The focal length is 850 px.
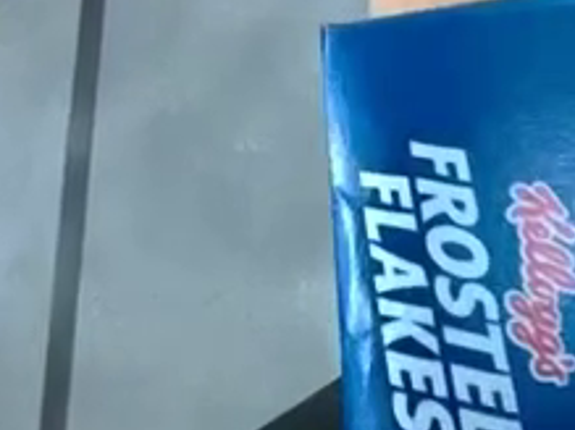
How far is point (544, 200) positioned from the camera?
77 millimetres

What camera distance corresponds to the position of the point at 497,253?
0.253 ft

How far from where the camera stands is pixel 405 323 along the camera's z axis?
0.079m

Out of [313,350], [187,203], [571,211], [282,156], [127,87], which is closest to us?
[571,211]

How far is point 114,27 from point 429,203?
192.4cm

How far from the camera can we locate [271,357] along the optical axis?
1.510 m

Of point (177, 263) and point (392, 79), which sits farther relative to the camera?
point (177, 263)

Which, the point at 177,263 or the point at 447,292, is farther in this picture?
the point at 177,263

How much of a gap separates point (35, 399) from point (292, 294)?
640 millimetres

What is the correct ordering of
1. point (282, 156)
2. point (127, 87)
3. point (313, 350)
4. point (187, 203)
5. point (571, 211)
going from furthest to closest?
1. point (127, 87)
2. point (187, 203)
3. point (282, 156)
4. point (313, 350)
5. point (571, 211)

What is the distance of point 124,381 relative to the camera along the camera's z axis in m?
1.704

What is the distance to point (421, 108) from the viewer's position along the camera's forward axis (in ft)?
0.267

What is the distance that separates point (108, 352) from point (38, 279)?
0.867 feet

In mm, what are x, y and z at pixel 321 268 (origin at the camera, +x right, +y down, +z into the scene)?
(62, 92, 1483)

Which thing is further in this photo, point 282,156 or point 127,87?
point 127,87

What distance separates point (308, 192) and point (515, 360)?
57.52 inches

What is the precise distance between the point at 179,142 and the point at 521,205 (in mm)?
1689

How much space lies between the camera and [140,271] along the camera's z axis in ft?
5.703

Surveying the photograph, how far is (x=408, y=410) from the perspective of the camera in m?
0.078

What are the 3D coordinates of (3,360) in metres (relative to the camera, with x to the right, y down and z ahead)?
(-0.562, 0.303, 1.921)

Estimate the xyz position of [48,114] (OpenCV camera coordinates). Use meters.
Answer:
(-0.488, -0.212, 1.997)

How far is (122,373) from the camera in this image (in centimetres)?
171.3
